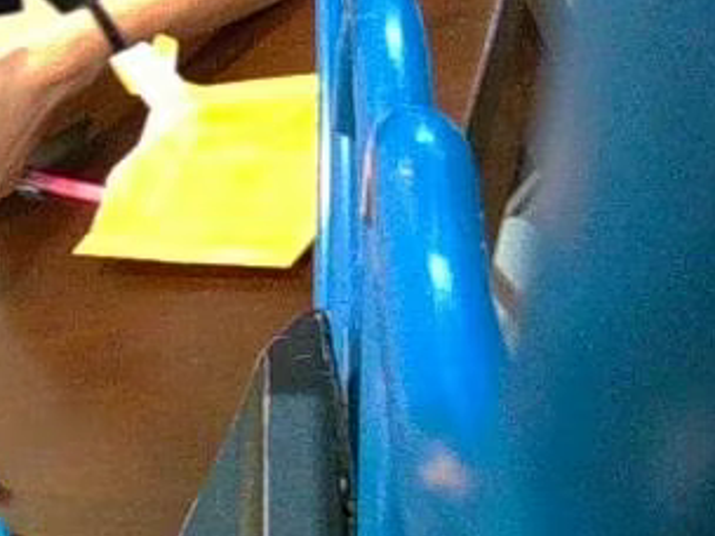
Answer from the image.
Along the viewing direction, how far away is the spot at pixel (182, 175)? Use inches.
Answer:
The camera is separated from the spot at pixel (182, 175) by 16.9 inches.
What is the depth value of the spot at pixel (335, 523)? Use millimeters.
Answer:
From the lens, the spot at pixel (335, 523) is about 71 millimeters away.
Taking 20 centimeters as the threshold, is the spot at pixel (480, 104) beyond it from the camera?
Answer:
Yes
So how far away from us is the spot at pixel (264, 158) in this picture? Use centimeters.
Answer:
From where the picture was taken, the spot at pixel (264, 158) is about 40.5 centimeters away.
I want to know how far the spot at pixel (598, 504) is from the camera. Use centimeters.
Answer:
The spot at pixel (598, 504) appears at a camera distance of 5.8 centimeters.
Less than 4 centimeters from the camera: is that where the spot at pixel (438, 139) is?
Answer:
No
